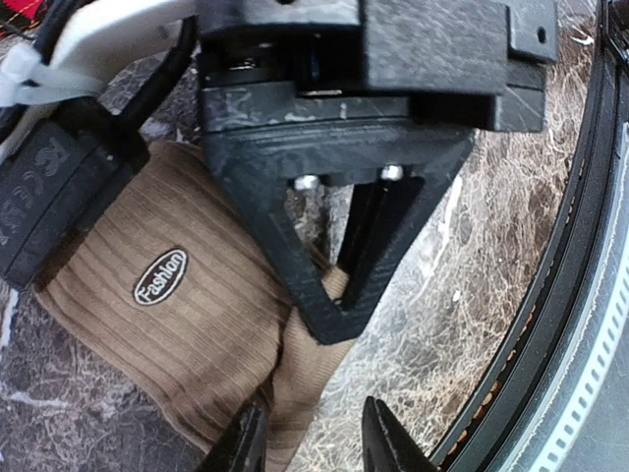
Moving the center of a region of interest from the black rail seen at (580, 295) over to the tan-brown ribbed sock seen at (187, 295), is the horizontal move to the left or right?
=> left
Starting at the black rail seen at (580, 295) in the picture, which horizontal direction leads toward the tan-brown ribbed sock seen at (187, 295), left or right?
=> left
